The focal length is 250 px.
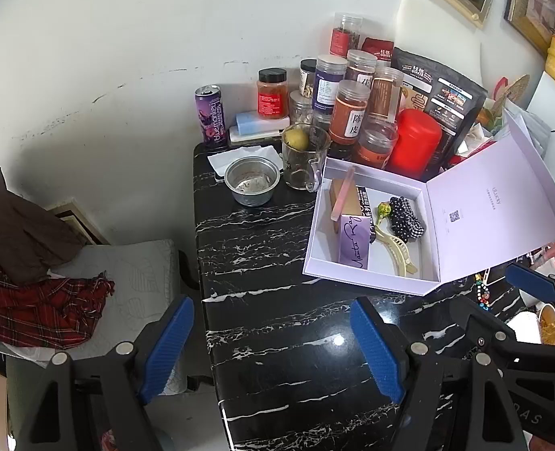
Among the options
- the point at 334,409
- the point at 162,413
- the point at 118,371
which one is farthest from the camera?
the point at 162,413

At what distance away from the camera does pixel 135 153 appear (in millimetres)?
550

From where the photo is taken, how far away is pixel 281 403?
0.916ft

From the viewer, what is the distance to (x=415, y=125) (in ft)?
1.334

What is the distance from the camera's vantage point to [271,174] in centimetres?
45.9

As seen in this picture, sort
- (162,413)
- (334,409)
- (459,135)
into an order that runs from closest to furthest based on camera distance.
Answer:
(334,409)
(459,135)
(162,413)

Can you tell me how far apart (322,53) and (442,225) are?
1.439 ft

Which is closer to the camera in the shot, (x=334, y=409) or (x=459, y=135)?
(x=334, y=409)

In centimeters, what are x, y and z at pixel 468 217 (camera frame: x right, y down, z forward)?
(31.7, -1.5, 32.0)

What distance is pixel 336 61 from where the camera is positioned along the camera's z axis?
0.374 metres

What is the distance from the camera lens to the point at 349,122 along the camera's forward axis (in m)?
0.411

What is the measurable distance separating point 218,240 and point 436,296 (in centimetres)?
41.1

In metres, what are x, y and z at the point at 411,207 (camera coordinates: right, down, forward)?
(0.289, -0.040, 0.475)

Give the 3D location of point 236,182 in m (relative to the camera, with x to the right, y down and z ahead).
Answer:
(-0.080, -0.084, 0.472)

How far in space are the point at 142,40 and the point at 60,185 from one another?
496 mm

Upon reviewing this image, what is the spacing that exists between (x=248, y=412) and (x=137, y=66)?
653 millimetres

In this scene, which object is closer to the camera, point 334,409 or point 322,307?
point 334,409

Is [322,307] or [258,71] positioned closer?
[322,307]

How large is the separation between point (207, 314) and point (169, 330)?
11.36 inches

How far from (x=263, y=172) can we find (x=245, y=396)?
393mm

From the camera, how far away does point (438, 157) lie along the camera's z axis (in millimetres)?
503

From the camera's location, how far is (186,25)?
13.42 inches

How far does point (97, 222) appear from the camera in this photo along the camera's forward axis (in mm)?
699
